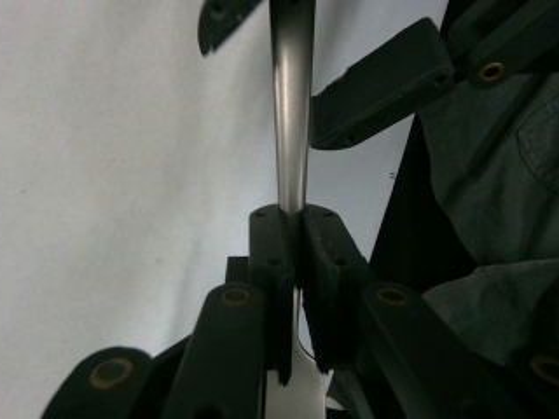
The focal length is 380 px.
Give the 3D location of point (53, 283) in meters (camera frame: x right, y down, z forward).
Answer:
(-0.088, 0.029, 0.141)

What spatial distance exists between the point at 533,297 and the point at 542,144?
0.096 metres

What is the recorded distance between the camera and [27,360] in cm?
14.1

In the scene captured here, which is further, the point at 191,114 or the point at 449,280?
the point at 449,280

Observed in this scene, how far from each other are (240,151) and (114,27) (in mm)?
67

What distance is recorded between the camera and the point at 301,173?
0.292ft

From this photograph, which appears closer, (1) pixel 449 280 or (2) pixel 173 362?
(2) pixel 173 362

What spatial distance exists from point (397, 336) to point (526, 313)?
0.218m

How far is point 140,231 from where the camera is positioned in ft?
0.485

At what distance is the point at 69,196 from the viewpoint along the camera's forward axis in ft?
0.461

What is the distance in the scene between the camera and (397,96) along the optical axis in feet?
0.329

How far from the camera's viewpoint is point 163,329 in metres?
0.153

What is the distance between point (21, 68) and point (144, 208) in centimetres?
6.7

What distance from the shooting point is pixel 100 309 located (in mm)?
146

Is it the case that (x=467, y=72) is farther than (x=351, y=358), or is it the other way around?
(x=467, y=72)

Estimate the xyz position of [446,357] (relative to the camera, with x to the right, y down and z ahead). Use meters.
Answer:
(0.023, 0.020, 0.052)

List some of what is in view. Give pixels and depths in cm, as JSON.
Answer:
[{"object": "shiny handle", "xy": [292, 112], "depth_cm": 8.7}]

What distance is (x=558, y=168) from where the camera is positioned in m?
0.242
